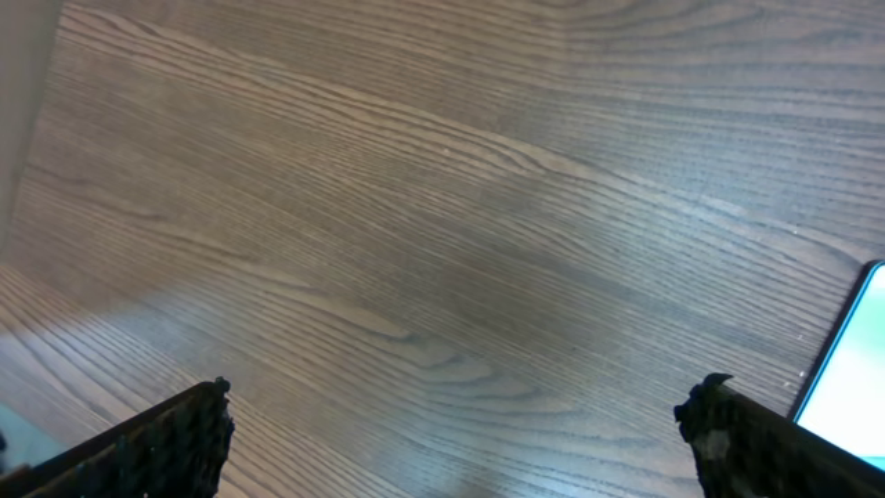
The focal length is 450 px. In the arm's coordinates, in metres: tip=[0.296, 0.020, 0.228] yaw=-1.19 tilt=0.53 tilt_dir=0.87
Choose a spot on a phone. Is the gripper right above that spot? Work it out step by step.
Phone: pixel (840, 401)
Going straight down, the gripper lands at: (528, 300)
Gap right in the picture: about 0.188 m
Gap up in the picture: about -0.054 m
Picture right, in the arm's axes = (cos(yaw), sin(yaw)) = (cos(-1.19), sin(-1.19)) = (0.372, -0.928)
Picture up, in the arm's axes = (-sin(yaw), cos(yaw)) = (0.928, 0.372)
Move = gap right * picture right + gap up * picture up = 0.188 * (0.372, -0.928) + (-0.054) * (0.928, 0.372) = (0.020, -0.195) m
New position = tip + move = (0.296, 0.020) + (0.020, -0.195) = (0.316, -0.175) m
Length of the move = sqrt(0.020^2 + (-0.195)^2) = 0.196 m
Lined up (within 0.02 m)? 0.196 >= 0.02, so no
